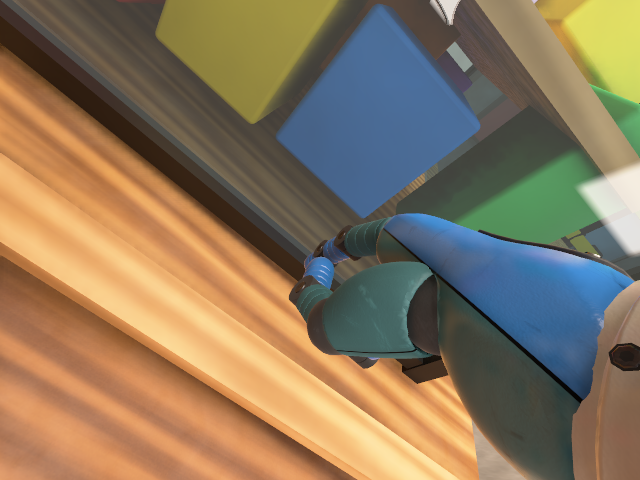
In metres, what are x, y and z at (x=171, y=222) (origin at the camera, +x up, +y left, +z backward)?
(0.020, 0.171, -0.346)

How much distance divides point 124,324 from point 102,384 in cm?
6.9

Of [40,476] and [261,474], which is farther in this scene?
[261,474]

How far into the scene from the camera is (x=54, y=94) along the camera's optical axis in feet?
1.099

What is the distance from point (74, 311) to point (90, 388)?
0.073m

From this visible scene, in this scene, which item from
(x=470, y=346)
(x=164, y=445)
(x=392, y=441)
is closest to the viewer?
(x=470, y=346)

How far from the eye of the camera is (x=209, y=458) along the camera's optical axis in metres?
0.295

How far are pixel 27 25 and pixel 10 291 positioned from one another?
0.895 feet

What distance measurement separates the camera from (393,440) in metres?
0.370

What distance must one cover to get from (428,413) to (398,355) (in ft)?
1.510

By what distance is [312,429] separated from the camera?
31.0cm

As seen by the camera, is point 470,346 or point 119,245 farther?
point 119,245

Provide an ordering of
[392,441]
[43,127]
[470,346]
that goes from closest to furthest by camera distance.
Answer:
[470,346] < [43,127] < [392,441]

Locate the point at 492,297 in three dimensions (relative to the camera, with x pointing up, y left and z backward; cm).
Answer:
(-1.2, -3.6, -6.3)

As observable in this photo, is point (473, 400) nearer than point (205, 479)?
Yes

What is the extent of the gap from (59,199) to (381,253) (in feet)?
0.984

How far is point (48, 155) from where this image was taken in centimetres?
29.7

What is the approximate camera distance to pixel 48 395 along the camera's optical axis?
24.7 centimetres

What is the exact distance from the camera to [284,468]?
0.335m

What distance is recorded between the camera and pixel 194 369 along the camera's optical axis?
273 millimetres

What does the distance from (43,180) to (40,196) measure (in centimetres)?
3.4

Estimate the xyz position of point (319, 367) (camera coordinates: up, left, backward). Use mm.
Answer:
(-159, 1, -374)

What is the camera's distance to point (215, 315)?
30.6 centimetres
